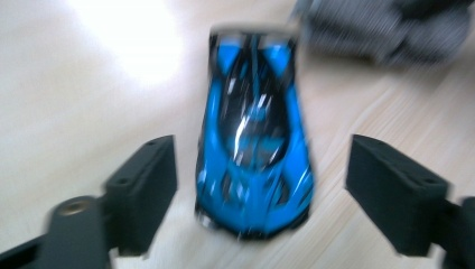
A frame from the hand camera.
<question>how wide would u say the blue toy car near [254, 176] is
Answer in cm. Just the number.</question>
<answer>6.2</answer>
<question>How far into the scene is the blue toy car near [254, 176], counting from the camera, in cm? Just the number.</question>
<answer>13.4</answer>
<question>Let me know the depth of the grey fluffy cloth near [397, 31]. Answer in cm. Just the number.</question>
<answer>19.4</answer>
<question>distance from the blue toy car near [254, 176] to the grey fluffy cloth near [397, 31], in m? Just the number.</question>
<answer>0.170</answer>
